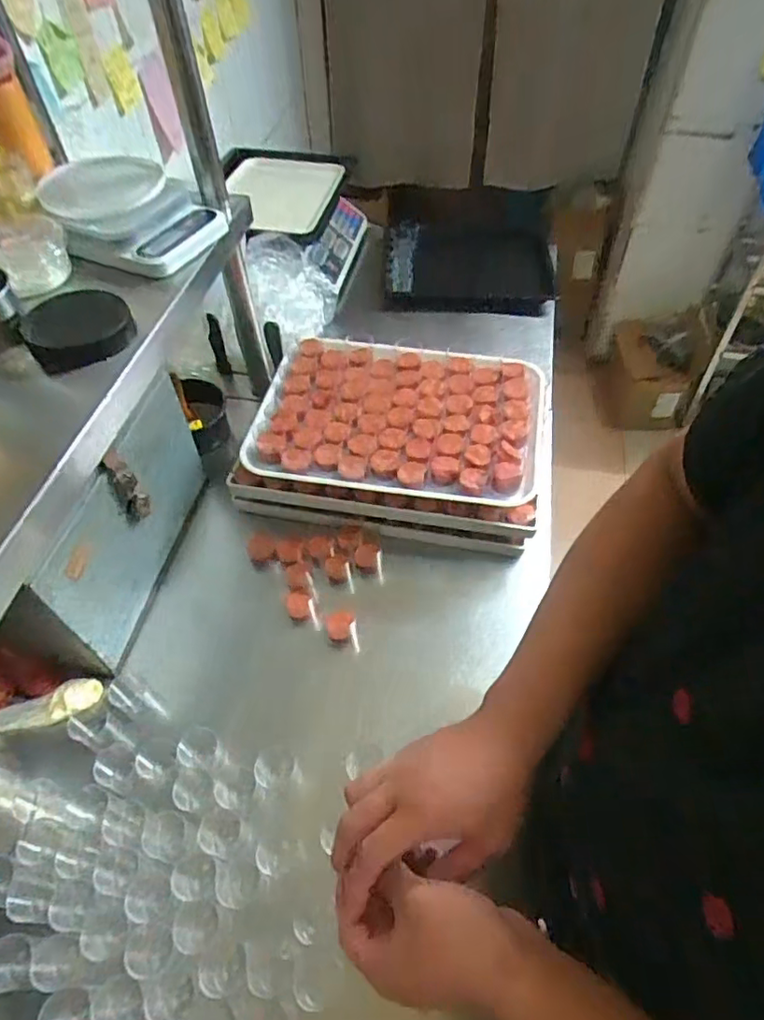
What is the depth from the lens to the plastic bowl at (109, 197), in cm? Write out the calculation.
Edges: (36, 194), (165, 187)
Physical span across the view ≈ 16.6 cm
Apparent span = sqrt((165 - 36)^2 + (194 - 187)^2) = 129 px
Focal length ≈ 580 px
Distance = focal length * physical span / apparent span = 580 * 16.6 / 129 = 74.6 cm
